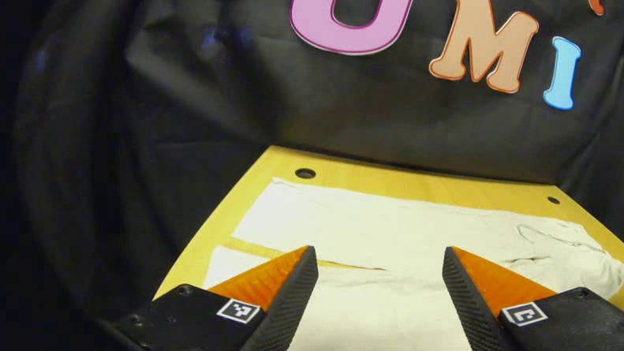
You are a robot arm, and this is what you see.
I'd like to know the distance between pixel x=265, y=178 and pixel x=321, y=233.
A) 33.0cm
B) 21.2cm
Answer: B
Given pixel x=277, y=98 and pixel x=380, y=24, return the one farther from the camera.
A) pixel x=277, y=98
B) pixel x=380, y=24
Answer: A
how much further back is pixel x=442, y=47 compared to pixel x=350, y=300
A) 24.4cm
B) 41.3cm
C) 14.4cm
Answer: C
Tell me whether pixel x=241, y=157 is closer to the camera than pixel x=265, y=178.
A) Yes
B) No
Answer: B
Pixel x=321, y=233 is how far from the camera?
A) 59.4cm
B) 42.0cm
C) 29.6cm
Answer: B
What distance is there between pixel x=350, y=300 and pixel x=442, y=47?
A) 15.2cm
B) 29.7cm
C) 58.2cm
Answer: C
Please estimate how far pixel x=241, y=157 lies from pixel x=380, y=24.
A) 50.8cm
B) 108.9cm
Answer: A
